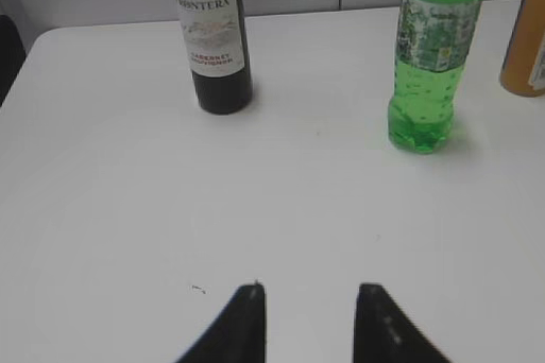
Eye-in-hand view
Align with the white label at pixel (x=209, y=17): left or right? Should be left.
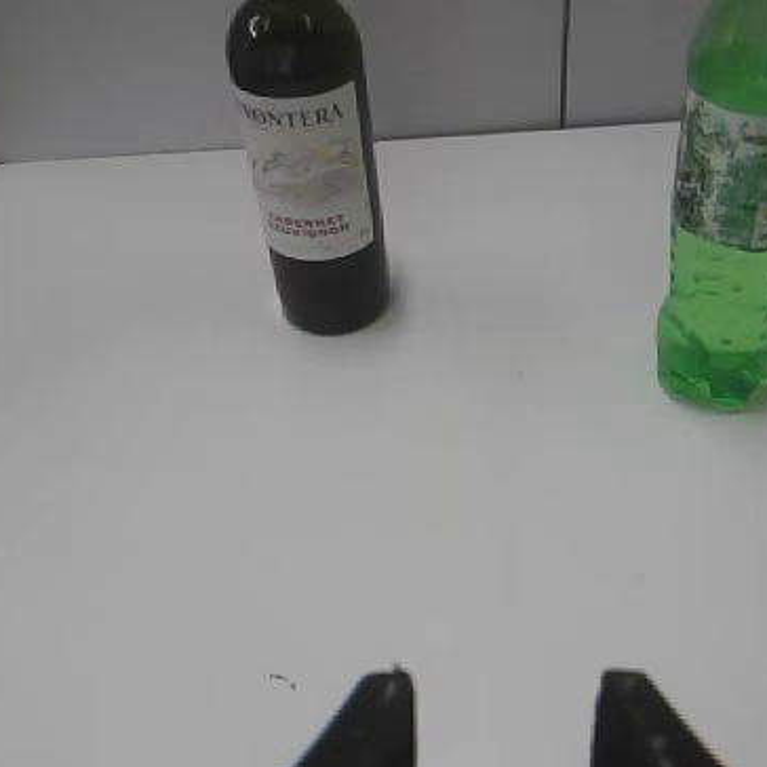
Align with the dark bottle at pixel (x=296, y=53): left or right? Should be left.
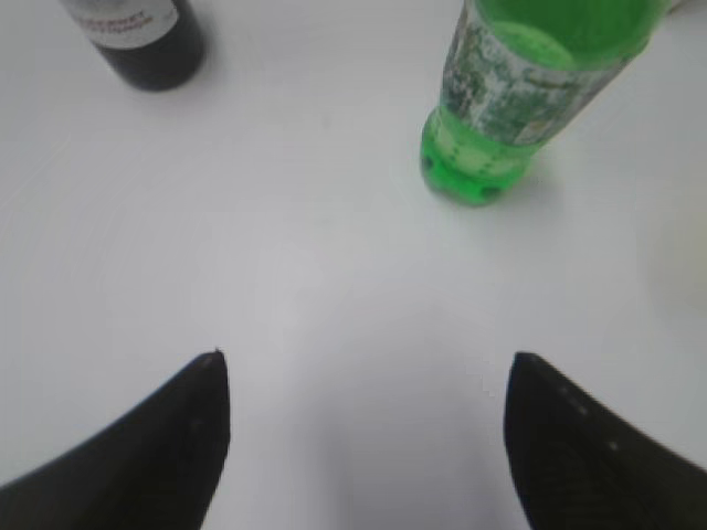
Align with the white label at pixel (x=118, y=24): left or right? Should be left.
